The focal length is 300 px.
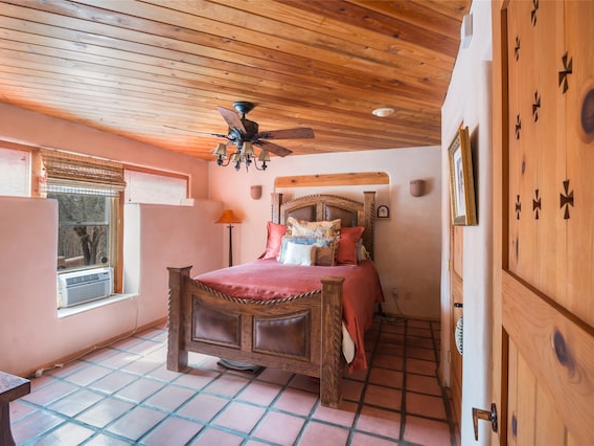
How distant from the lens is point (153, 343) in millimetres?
3120

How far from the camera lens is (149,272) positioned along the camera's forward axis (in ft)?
11.7

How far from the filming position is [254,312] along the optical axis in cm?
229

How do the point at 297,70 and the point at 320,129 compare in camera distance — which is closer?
the point at 297,70

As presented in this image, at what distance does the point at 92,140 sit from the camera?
315 centimetres

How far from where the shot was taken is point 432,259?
3762 mm

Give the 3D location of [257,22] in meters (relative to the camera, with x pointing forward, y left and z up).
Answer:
(1.45, 0.19, 0.96)

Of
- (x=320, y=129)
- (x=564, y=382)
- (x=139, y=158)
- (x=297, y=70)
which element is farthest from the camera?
(x=139, y=158)

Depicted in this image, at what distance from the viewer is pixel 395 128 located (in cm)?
304

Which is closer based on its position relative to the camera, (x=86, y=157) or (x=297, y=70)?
(x=297, y=70)

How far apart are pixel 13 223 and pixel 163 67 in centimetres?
175

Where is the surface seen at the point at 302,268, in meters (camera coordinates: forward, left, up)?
(3.08, -0.06, -0.46)

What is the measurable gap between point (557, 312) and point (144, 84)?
2.49 metres

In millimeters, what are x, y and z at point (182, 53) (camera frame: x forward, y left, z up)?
(1738, 651, 963)

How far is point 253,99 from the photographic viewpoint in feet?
7.80

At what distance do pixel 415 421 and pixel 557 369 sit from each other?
6.06 feet

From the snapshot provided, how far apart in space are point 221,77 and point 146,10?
0.66 meters

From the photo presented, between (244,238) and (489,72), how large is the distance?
409 centimetres

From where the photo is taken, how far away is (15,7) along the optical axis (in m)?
1.38

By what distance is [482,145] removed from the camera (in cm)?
109

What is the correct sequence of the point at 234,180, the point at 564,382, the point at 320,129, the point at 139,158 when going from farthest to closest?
the point at 234,180, the point at 139,158, the point at 320,129, the point at 564,382

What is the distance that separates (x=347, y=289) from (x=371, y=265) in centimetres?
135

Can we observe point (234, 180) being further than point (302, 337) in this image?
Yes
